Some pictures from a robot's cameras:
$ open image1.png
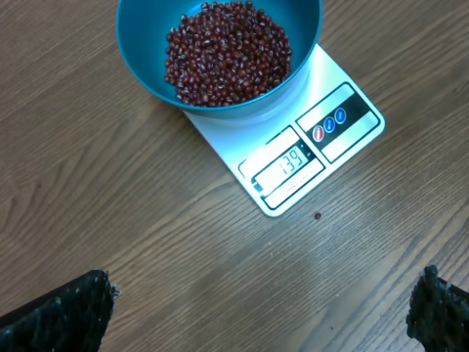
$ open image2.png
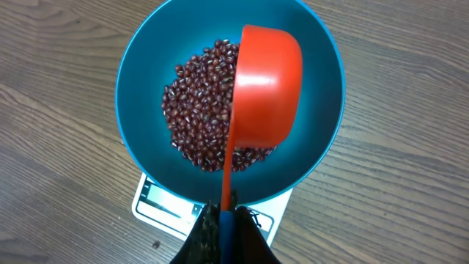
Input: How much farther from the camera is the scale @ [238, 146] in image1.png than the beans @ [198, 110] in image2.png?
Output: 0.095 m
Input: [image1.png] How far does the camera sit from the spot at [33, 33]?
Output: Approximately 0.407 m
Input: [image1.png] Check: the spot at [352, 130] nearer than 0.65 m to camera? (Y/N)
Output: Y
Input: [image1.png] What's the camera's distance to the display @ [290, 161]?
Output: Approximately 0.305 m
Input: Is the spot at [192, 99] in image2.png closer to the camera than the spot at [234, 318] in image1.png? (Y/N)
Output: Y
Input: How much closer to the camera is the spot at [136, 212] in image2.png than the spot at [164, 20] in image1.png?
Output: 0.052 m
